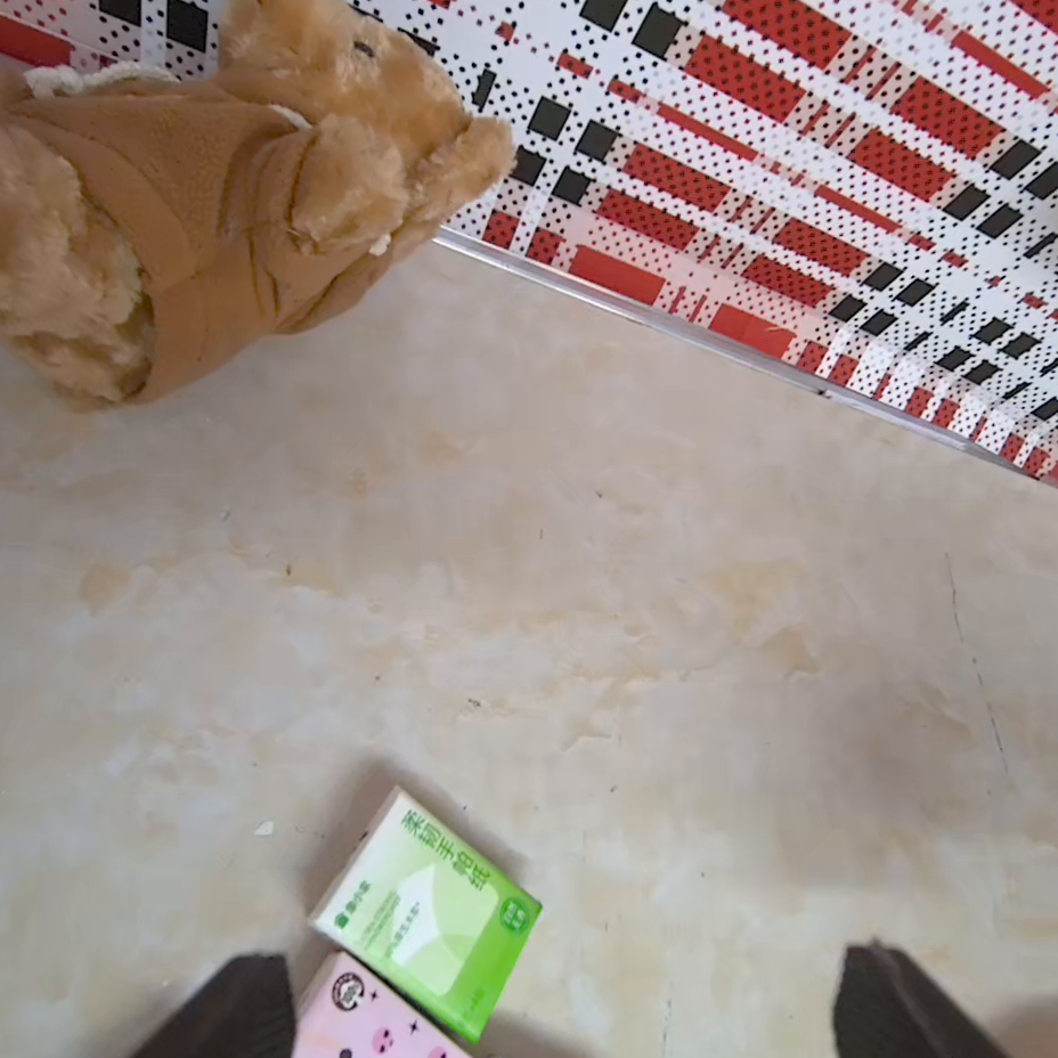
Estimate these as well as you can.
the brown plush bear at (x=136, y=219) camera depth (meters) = 0.258
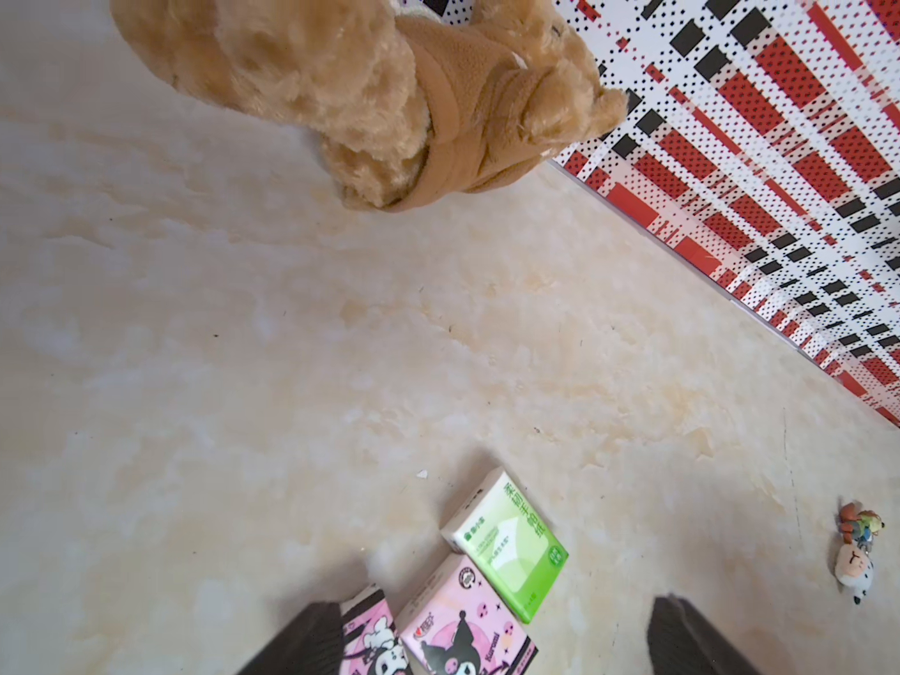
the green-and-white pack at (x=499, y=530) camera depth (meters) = 0.269
